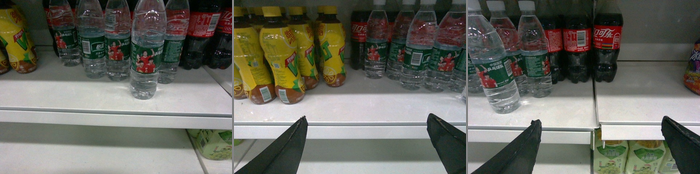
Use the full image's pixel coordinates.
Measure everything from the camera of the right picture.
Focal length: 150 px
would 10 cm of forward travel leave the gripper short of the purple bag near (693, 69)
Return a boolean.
True
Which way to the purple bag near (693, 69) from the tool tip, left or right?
Right.
